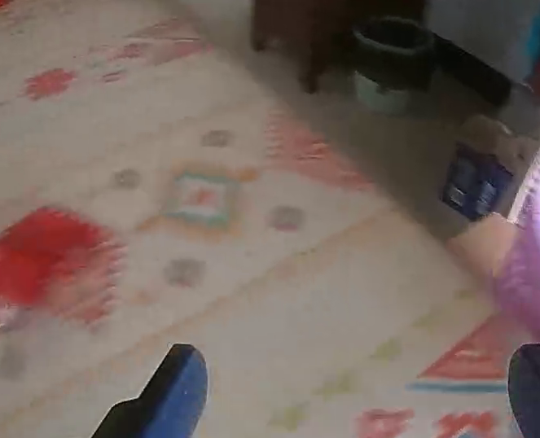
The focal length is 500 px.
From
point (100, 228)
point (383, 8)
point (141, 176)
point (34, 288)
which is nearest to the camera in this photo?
point (34, 288)

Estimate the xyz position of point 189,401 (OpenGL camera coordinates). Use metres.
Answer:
(-0.019, -0.040, -0.106)

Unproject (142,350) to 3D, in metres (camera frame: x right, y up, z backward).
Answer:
(-0.069, -0.068, -0.251)

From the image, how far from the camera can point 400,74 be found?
143.6 cm

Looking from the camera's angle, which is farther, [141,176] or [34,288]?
[141,176]

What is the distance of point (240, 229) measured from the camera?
0.303 m

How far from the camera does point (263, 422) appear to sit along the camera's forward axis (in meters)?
0.224

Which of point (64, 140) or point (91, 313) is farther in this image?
point (64, 140)

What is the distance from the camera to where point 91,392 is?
0.770ft

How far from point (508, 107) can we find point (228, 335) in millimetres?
1132

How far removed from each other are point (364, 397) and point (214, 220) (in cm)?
14.1

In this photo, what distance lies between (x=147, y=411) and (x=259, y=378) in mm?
156

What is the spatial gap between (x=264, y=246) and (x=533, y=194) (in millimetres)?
172

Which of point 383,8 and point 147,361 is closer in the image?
point 147,361

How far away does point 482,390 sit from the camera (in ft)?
0.751

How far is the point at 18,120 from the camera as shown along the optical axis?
38.4cm

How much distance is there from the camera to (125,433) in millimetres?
84

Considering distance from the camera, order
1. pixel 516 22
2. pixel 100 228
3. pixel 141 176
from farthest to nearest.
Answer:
pixel 516 22
pixel 141 176
pixel 100 228

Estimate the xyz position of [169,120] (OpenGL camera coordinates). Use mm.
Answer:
(-78, 75, -376)

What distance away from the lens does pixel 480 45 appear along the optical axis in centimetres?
159.4

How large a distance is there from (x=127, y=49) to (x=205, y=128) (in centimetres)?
15.4

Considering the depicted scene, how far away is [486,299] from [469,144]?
0.992 meters

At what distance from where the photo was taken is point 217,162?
343 mm
